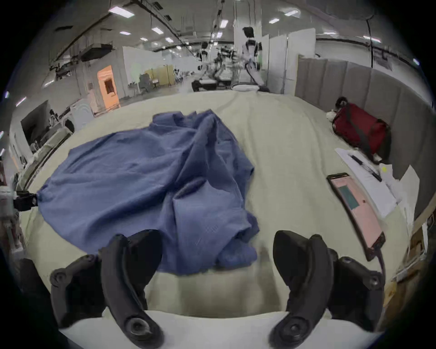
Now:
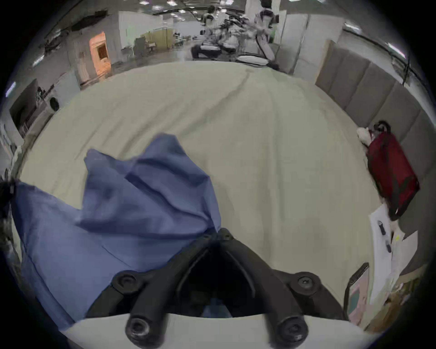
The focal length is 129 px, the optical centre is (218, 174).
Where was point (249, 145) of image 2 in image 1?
[233, 120]
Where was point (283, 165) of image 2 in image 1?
[252, 125]
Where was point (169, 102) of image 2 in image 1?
[188, 110]
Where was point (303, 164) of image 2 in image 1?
[265, 124]
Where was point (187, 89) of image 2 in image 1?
[197, 105]
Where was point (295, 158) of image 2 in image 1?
[260, 123]
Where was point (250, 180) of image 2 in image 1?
[233, 129]
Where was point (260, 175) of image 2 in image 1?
[239, 127]
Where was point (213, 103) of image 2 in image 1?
[214, 109]
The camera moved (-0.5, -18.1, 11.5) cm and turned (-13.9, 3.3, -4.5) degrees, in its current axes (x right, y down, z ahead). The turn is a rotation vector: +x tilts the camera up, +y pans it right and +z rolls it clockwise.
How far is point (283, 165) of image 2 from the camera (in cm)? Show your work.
Same point in image 1: (252, 125)
Lens distortion: too large to triangulate
Estimated depth ≈ 16.2 cm
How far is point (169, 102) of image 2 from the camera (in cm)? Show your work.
Same point in image 1: (188, 110)
Lens distortion: too large to triangulate
Estimated depth ≈ 23.1 cm
